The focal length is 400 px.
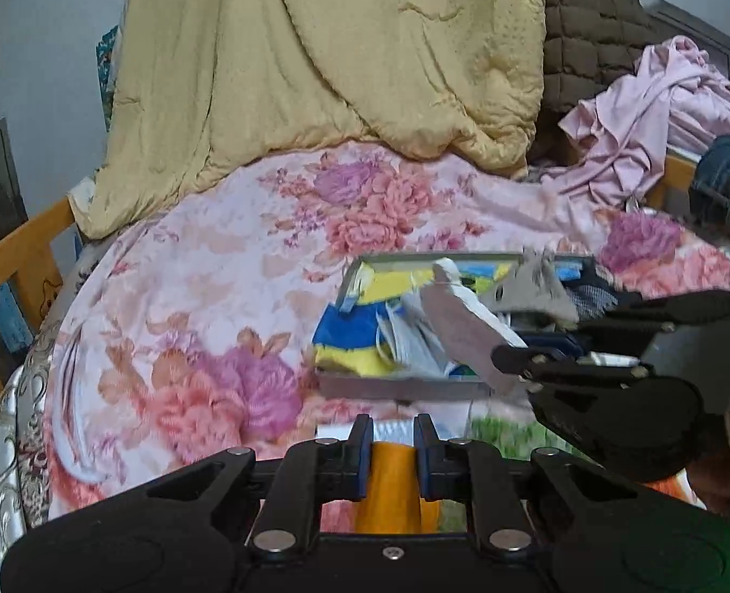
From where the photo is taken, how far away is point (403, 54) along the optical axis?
3.025 feet

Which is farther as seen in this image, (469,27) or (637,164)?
(469,27)

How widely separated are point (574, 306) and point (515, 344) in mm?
166

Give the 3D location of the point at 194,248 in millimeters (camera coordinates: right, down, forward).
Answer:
(-283, -83, 625)

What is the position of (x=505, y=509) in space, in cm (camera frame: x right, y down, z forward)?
(2.6, 4.0, 6.4)

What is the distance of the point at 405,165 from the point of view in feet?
2.637

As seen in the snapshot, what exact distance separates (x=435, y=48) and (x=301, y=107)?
40.5cm

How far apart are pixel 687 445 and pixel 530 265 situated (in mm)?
317

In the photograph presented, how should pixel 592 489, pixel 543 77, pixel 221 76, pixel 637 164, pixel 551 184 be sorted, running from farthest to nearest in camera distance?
pixel 221 76
pixel 543 77
pixel 551 184
pixel 637 164
pixel 592 489

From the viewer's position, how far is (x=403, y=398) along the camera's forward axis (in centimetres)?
37.5

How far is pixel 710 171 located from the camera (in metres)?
0.401

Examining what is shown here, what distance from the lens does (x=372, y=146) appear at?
0.836 m

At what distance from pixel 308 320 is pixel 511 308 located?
25.0 cm

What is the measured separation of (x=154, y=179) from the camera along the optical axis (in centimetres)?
80.3

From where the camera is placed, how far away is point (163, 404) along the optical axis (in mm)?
336

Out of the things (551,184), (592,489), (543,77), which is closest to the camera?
(592,489)

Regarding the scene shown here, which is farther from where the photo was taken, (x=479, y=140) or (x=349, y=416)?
(x=479, y=140)

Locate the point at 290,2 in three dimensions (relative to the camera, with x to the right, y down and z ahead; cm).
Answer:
(-21.8, -80.2, 86.8)

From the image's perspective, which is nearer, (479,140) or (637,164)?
(637,164)

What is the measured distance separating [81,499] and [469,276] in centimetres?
52.5

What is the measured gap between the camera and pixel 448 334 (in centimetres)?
28.9

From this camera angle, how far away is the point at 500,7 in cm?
71.7

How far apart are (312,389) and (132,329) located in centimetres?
21.4
